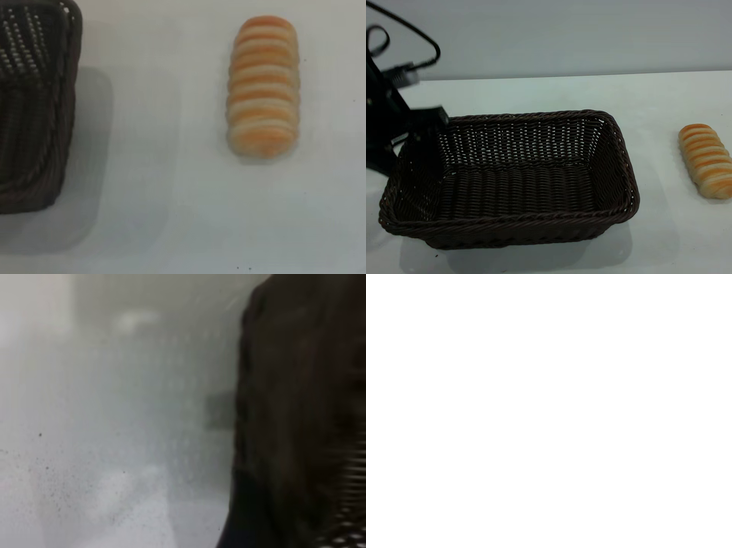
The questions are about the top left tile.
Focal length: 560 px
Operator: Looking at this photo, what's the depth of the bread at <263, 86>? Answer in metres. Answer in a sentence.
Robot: Seen from the camera, the bread at <263, 86> lies at a depth of 0.471 metres.
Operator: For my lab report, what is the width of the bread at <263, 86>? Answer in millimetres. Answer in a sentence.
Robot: The bread at <263, 86> measures 62 millimetres across.
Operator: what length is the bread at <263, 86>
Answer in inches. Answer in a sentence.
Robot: In real life, the bread at <263, 86> is about 5.0 inches long.
